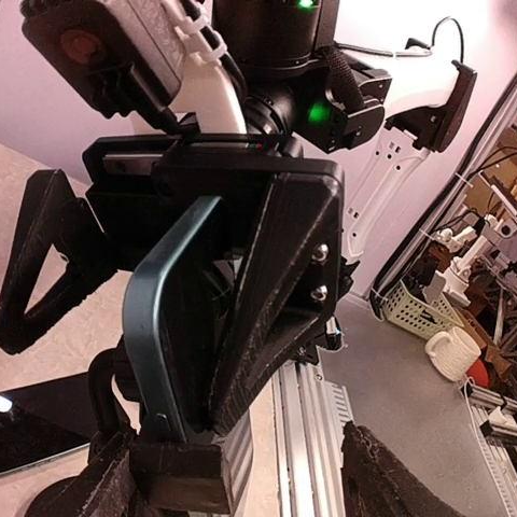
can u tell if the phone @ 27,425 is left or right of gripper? left
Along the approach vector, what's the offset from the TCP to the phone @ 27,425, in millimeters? 111
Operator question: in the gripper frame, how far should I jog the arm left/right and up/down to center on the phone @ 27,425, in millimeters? left by 173, down by 149
